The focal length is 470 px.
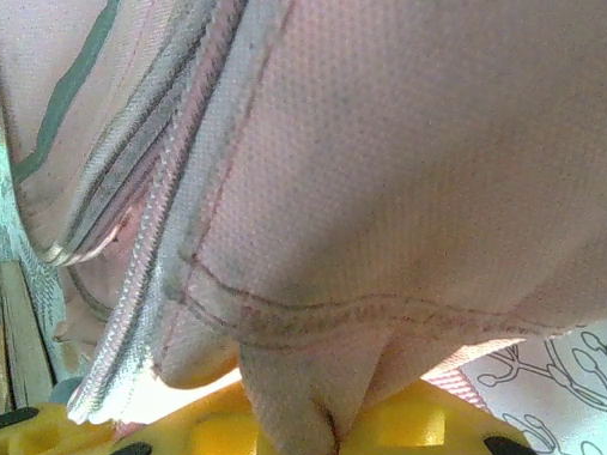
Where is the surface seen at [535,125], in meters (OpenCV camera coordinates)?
(0.031, -0.014, 0.061)

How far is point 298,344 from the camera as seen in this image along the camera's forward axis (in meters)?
0.069

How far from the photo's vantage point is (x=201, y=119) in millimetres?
60

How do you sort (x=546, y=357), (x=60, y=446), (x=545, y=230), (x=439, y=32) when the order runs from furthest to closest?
(x=60, y=446) > (x=546, y=357) > (x=545, y=230) > (x=439, y=32)

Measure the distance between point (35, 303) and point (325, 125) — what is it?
0.435 m

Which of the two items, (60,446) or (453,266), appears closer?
(453,266)

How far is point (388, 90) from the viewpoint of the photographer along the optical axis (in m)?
0.054

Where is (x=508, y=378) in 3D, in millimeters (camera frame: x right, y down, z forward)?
(51, 38, 116)

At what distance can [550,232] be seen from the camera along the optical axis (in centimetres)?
7.3

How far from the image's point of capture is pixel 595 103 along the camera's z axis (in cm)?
6.1

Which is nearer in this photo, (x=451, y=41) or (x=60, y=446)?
(x=451, y=41)

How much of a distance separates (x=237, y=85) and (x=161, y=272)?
3.0 cm

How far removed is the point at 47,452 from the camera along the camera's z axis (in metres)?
0.143

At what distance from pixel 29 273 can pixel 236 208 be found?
16.87 inches

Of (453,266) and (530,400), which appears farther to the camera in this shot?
(530,400)

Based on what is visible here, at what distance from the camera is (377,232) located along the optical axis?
65 mm

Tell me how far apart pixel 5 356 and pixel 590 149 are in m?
0.460

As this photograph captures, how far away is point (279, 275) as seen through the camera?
6.4 cm

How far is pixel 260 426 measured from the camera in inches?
2.77

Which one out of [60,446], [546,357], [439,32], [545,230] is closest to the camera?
[439,32]

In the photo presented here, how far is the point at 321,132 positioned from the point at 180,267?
28 millimetres

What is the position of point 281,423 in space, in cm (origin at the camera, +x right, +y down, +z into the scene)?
(-0.3, 2.9, 7.0)

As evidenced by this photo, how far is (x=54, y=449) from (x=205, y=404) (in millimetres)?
99
